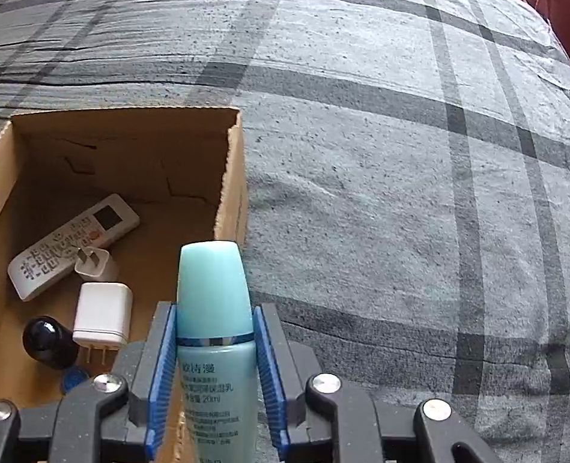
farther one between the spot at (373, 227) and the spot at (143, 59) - The spot at (143, 59)
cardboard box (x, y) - (232, 186)
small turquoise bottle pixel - (214, 360)
